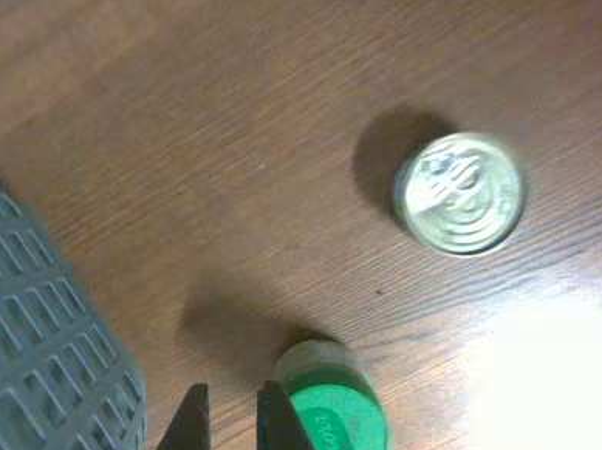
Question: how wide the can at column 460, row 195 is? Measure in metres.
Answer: Approx. 0.075 metres.

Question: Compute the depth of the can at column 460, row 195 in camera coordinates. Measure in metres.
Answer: Approx. 0.304 metres.

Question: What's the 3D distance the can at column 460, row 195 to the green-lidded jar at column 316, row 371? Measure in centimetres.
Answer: Approx. 13.7 centimetres.

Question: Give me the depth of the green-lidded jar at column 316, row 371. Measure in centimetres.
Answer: Approx. 28.3 centimetres.

